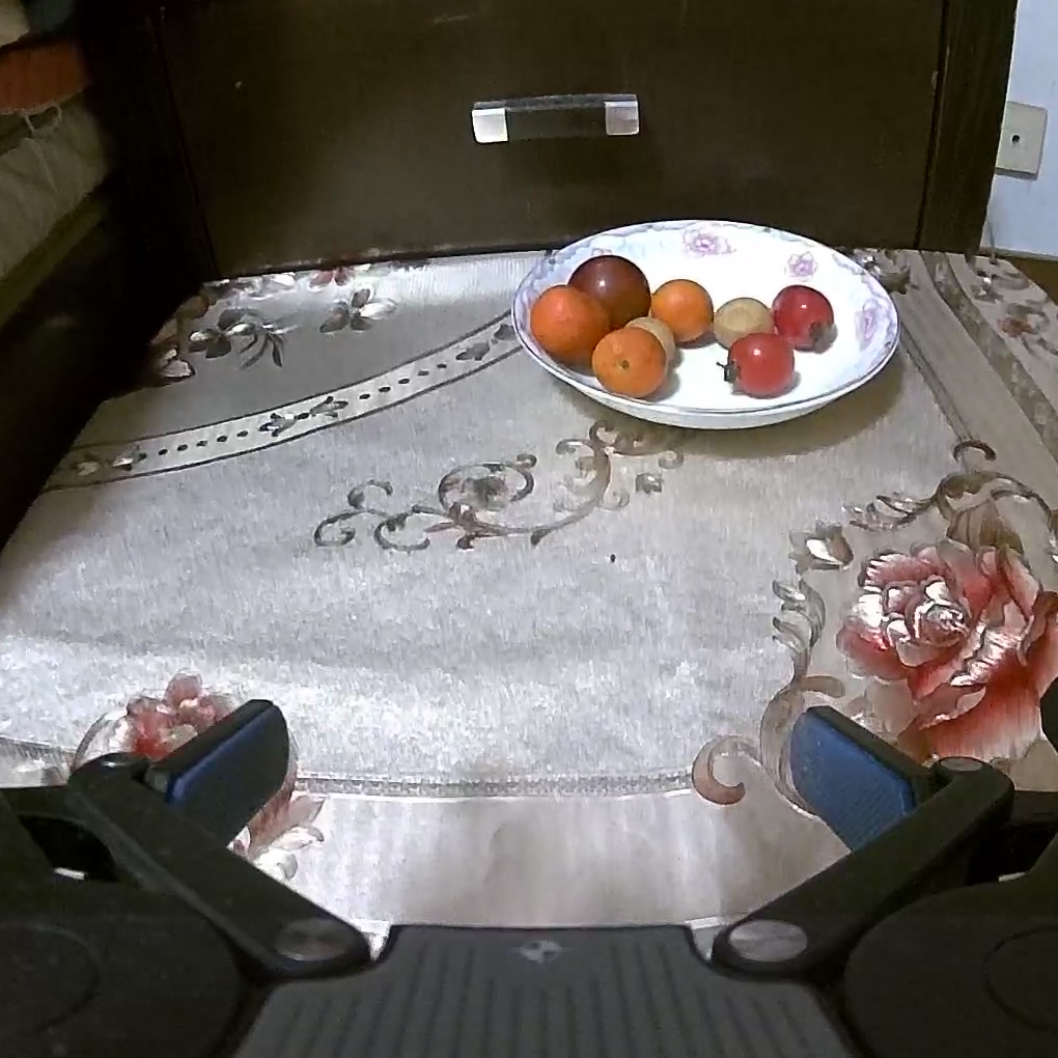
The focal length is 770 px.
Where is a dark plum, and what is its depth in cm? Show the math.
Location: (610, 287)
Opposite edges: (588, 259), (643, 316)
Apparent size = sqrt((643 - 588)^2 + (316 - 259)^2) = 79 px
Physical size: about 3.7 cm
Distance from the camera = focal length * physical size / apparent size = 770 * 3.7 / 79 = 36.1 cm
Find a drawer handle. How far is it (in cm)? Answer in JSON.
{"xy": [554, 118], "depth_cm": 36.8}
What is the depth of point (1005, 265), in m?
0.412
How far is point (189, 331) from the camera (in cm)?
42.1
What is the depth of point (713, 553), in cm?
27.4
